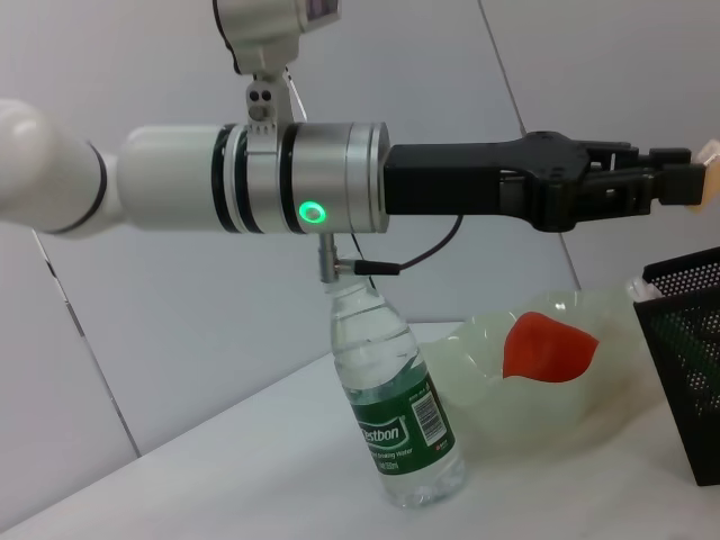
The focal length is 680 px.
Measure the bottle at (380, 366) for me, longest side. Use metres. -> approximately 0.159 metres
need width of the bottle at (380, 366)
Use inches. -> approximately 2.2 inches
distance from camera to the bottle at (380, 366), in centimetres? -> approximately 44.1 centimetres
